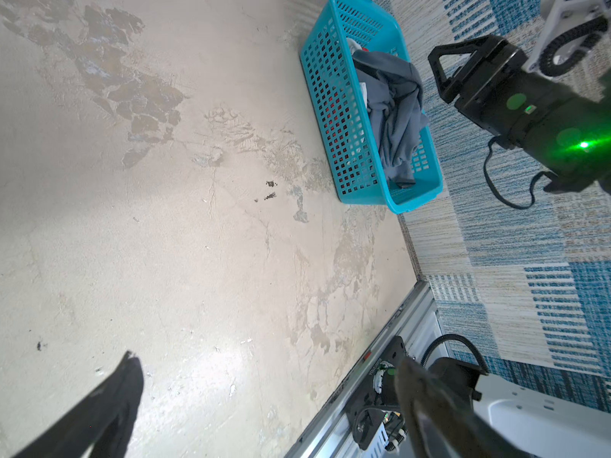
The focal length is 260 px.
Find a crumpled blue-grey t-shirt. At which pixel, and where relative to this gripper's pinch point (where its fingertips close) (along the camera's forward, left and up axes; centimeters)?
(393,115), offset (35.6, -15.8, 22.8)

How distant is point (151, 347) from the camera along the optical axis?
0.233 metres

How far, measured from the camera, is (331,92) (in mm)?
433

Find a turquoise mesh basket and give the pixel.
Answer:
(337,131)

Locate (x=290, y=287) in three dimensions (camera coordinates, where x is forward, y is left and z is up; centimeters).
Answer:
(37.1, 2.5, -7.8)

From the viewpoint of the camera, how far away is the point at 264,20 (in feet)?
1.398

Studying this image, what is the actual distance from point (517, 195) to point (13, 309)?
739 mm

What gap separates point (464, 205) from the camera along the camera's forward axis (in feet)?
1.996

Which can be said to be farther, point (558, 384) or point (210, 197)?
point (558, 384)

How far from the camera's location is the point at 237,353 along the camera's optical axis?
0.297 meters

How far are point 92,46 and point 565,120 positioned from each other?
464mm

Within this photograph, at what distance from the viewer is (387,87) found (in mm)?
439

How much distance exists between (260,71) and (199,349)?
1.256 feet

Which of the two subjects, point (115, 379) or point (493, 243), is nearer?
point (115, 379)

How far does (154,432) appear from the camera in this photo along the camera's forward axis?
226 mm

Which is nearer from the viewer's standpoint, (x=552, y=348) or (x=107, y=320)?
(x=107, y=320)

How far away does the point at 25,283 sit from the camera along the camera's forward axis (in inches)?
6.89

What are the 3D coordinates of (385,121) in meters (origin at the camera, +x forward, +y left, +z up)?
(0.454, -0.132, 0.173)

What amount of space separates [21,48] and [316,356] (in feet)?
1.520
